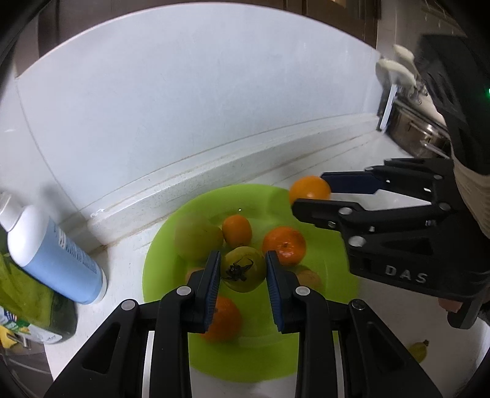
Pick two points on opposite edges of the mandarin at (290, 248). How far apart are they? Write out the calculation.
True span ≈ 4.2 cm
Opposite edges: (267, 232), (304, 257)
Apparent span = √((304 − 267)² + (257 − 232)²) = 45 px
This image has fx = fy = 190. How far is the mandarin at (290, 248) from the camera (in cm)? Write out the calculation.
Distance = focal length × true span ÷ apparent span = 190 × 4.2 ÷ 45 = 17.7 cm
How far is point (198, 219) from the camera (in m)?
0.173
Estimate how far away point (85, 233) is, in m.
0.178
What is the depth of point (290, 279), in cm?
8.8
